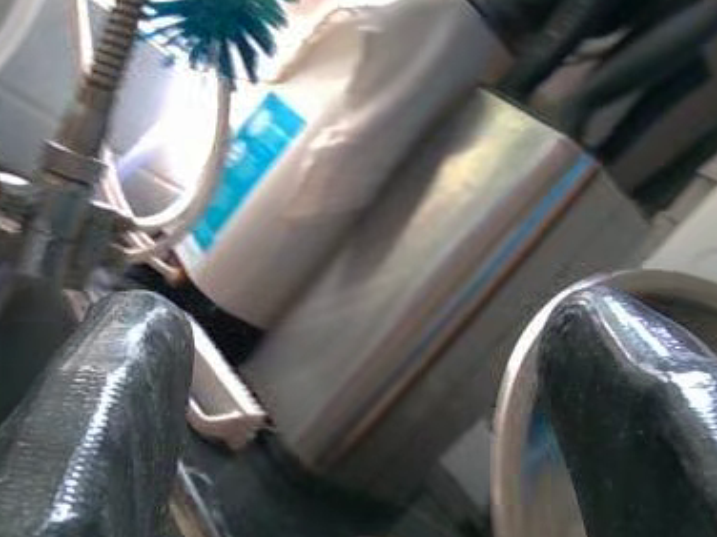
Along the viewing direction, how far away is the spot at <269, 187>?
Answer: About 443mm.
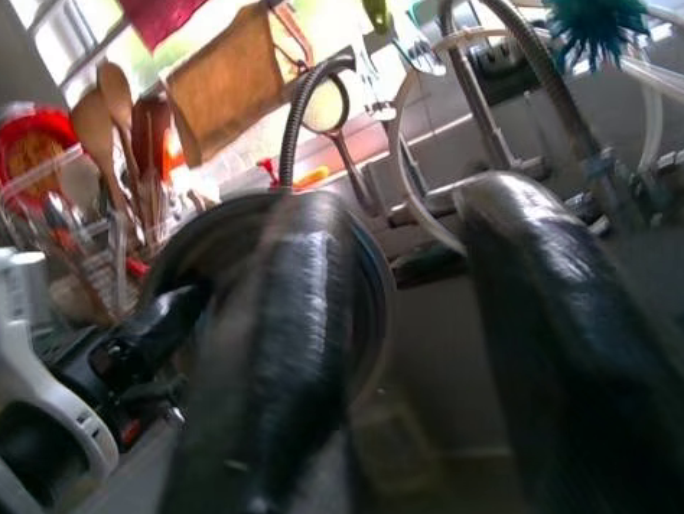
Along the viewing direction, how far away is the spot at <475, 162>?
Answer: About 623mm.
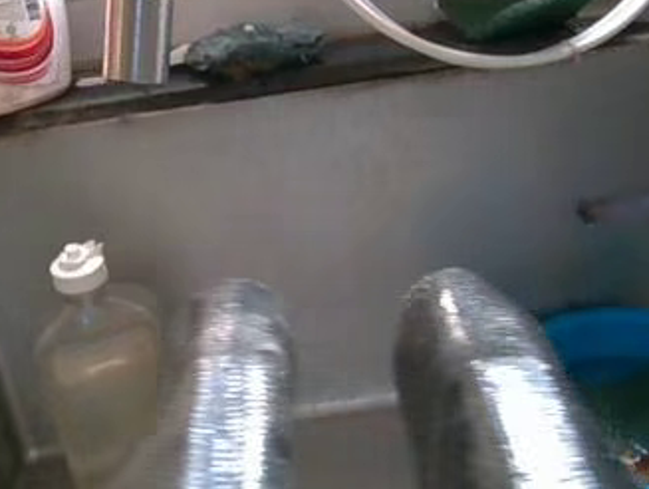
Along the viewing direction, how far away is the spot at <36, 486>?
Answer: About 470mm.
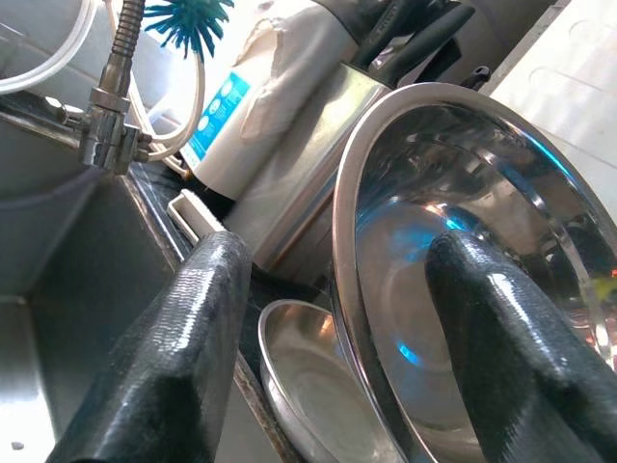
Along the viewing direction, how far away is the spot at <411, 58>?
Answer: About 364mm.
